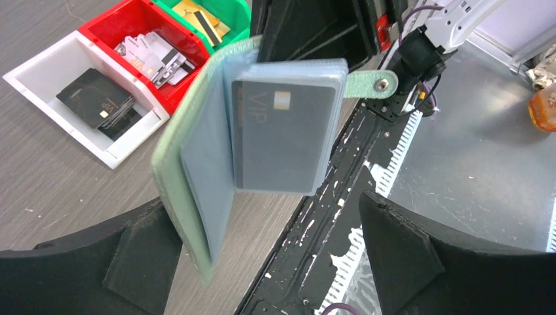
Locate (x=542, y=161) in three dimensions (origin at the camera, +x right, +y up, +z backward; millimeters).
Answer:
(602, -4, -637)

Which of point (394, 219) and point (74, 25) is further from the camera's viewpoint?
point (74, 25)

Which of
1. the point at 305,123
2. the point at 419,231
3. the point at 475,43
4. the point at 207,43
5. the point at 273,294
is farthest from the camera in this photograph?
the point at 475,43

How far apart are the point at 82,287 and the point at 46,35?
0.617 meters

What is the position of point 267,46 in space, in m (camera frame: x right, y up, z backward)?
(-0.005, 0.058, -0.146)

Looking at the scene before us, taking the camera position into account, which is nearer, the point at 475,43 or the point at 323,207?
the point at 323,207

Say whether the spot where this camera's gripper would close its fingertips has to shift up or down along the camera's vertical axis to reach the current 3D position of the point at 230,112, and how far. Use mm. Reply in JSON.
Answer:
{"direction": "up", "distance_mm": 43}

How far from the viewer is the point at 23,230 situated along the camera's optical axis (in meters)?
0.398

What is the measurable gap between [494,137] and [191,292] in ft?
2.282

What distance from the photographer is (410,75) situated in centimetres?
54.9

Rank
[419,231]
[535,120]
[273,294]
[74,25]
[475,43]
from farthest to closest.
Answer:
1. [475,43]
2. [535,120]
3. [74,25]
4. [273,294]
5. [419,231]

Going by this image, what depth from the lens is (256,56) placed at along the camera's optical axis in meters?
0.149

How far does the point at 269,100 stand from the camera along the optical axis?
0.483ft

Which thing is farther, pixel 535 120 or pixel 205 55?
pixel 535 120

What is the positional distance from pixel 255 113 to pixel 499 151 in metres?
0.688

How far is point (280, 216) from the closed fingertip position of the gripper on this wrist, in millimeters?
339

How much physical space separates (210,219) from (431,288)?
0.096 meters

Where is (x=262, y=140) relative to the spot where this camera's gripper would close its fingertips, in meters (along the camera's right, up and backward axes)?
(-0.006, 0.029, -0.015)

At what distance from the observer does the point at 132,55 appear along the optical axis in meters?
0.487

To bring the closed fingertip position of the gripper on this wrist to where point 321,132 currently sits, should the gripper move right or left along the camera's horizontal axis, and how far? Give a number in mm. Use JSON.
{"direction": "right", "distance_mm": 27}

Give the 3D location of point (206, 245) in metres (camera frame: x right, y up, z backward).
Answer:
(-0.035, -0.043, -0.139)

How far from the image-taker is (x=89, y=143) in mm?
388

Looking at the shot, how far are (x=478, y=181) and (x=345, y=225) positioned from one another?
0.319m

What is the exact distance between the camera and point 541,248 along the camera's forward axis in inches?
22.09

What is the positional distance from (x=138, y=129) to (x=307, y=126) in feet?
1.192

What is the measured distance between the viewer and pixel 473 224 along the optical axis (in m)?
0.546

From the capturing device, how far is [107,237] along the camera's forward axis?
0.268 feet
